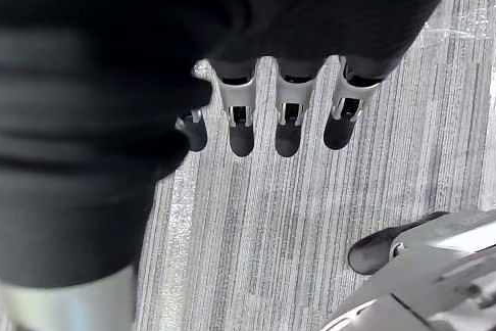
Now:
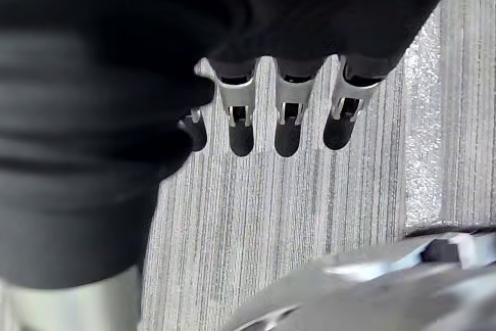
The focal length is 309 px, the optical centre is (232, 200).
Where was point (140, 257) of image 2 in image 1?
on the gripper
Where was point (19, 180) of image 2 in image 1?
on the gripper
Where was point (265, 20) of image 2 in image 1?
on the gripper
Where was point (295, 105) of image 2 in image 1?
on the gripper
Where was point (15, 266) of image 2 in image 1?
on the gripper
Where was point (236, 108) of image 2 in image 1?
on the gripper
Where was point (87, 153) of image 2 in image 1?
on the gripper
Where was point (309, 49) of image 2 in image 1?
on the gripper
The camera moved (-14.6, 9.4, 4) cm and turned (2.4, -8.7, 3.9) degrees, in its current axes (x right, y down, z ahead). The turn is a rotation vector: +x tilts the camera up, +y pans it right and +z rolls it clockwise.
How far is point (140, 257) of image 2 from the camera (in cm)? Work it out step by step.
Match in image 1: it moves with the camera, so can't triangulate
Depth: about 7.5 cm
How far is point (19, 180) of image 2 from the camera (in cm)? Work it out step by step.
Match in image 1: it moves with the camera, so can't triangulate
Depth: about 5.0 cm
